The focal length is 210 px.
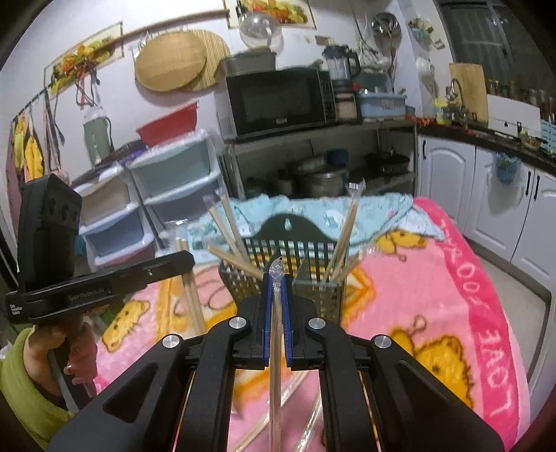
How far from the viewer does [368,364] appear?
0.198 ft

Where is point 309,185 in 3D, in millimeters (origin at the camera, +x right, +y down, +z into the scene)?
(162, -203, 1002)

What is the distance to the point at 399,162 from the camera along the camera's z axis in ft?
3.734

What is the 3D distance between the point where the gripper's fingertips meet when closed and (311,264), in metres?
0.193

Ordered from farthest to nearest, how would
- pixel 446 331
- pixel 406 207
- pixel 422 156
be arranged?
pixel 422 156 → pixel 406 207 → pixel 446 331

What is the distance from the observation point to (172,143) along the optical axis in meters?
0.661

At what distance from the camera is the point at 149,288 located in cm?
45.2

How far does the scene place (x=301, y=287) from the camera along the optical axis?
253 mm

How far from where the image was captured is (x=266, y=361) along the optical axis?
0.211 ft

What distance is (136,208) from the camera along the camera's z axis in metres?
0.736

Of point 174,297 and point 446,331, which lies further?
point 174,297

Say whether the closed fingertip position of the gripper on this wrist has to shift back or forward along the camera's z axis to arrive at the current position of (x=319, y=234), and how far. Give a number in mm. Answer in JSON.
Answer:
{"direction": "forward", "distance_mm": 162}

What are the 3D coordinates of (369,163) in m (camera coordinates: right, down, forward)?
(0.628, -0.433, 1.286)

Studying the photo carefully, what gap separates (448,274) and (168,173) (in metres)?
0.888

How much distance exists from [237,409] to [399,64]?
2008 millimetres

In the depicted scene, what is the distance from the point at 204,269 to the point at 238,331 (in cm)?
44.4

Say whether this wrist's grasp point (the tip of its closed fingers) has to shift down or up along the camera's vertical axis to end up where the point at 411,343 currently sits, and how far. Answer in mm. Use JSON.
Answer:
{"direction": "down", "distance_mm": 128}

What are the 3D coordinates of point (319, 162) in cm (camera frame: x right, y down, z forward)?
(21.9, -32.8, 101.8)

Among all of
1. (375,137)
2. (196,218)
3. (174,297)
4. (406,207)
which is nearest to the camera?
(174,297)

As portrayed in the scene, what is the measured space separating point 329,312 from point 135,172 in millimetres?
809

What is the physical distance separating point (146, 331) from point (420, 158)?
1.591 m

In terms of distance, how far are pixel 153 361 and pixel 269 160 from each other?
1.201 meters

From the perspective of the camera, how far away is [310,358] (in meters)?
0.064

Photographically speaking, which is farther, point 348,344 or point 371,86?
point 371,86

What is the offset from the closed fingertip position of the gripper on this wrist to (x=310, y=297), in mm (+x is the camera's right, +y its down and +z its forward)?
(43, 51, 130)

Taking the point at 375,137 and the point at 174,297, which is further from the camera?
the point at 375,137

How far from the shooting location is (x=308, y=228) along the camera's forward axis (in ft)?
0.963
